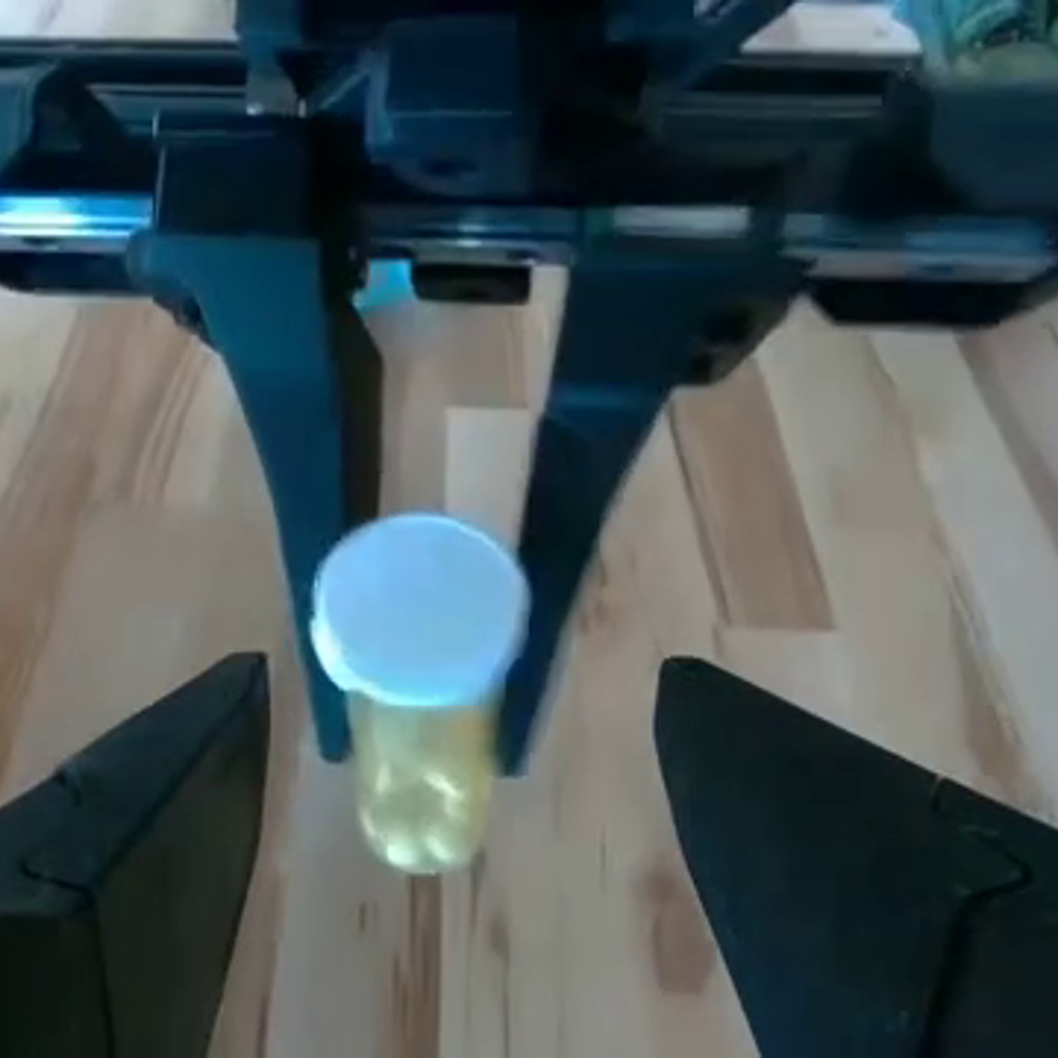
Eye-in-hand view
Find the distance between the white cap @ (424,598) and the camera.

11.4 cm.

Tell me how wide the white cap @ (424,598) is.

2.5 cm.

